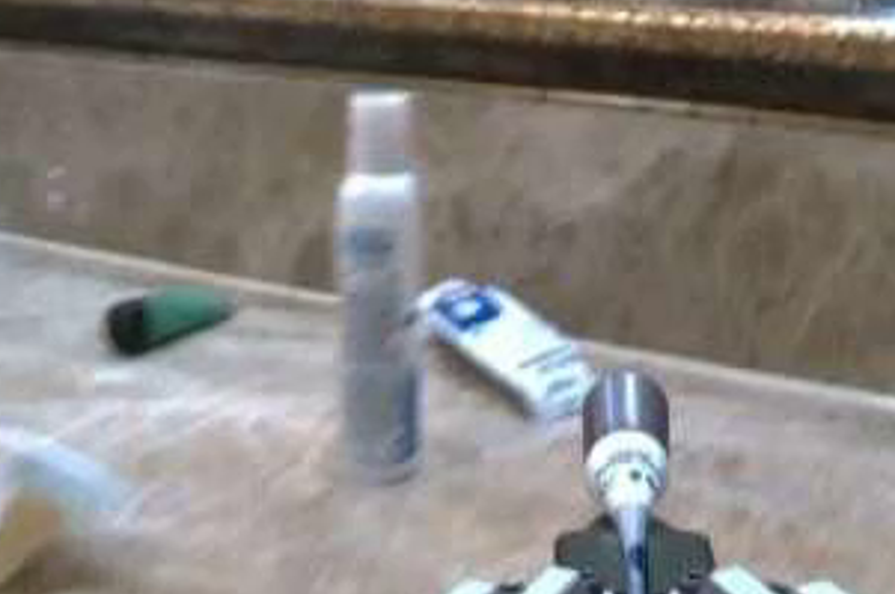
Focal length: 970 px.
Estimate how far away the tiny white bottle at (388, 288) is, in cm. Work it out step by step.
Physical span ≈ 3.7 cm
Endpoints: (340, 288), (420, 288)
Span in the image = 420 − 340 = 80 px
Distance from the camera = focal length × physical span ÷ span in the image = 970 × 3.7 ÷ 80 = 44.9 cm
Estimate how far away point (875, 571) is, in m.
0.415
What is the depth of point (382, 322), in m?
0.456
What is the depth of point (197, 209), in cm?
76.9
